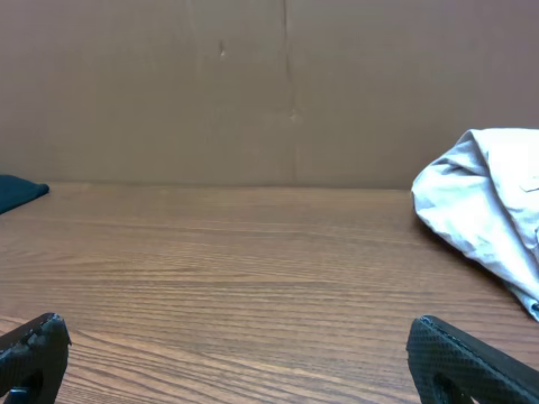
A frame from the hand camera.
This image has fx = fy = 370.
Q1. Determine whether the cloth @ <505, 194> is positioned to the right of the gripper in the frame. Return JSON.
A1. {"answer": true}

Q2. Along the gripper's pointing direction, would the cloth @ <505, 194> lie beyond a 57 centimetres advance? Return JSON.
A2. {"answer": false}

